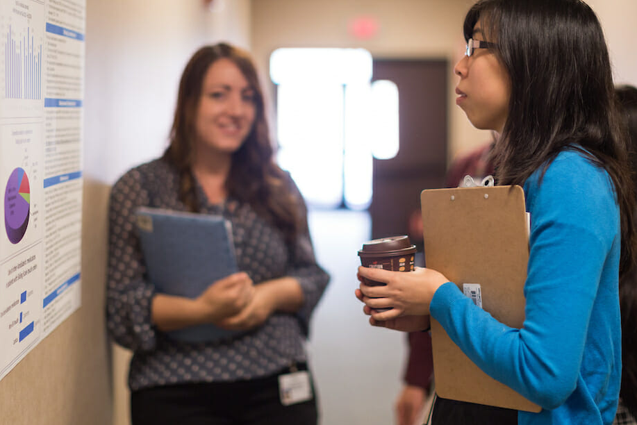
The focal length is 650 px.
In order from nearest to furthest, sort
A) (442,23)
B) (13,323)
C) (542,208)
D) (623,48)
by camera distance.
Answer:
1. (542,208)
2. (13,323)
3. (623,48)
4. (442,23)

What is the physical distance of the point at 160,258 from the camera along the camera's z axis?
1.64m

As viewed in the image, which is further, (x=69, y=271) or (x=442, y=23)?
(x=442, y=23)

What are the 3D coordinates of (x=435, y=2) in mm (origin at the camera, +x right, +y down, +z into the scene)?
(1380, -2471, 7518)

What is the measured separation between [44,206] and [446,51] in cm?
690

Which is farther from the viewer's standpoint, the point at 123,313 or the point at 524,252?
the point at 123,313

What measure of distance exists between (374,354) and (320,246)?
3605mm

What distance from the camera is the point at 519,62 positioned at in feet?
3.22

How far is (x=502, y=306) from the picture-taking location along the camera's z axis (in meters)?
0.97

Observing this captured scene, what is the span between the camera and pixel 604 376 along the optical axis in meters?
0.96

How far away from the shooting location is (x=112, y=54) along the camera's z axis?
1850mm

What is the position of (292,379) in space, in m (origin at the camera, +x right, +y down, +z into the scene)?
(-0.07, 0.43, 1.69)

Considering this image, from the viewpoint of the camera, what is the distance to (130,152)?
2.18 metres

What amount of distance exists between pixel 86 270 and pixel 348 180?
8124mm

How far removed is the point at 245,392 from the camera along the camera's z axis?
1646 millimetres

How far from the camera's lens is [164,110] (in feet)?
9.67

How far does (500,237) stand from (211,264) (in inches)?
32.7

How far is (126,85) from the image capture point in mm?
2062

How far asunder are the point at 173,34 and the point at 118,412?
5.72ft

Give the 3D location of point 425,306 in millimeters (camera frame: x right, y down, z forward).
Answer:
(166, 146, 1005)

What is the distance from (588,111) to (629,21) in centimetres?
364

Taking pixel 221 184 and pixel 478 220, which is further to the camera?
pixel 221 184

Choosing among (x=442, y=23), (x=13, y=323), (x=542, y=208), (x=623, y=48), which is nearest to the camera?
(x=542, y=208)
